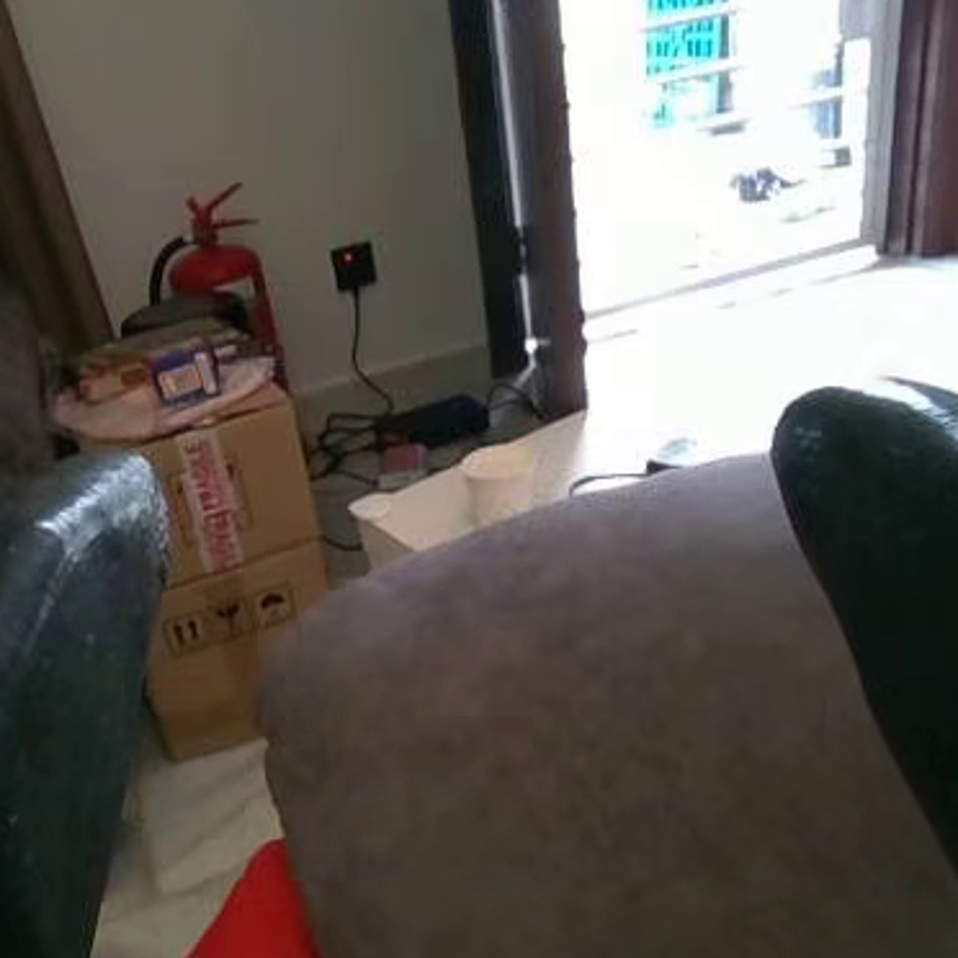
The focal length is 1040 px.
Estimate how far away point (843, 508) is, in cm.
9.3
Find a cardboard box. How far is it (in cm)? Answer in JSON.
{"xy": [233, 477], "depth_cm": 111.8}
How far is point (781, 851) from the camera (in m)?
0.383
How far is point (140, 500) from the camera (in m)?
0.095
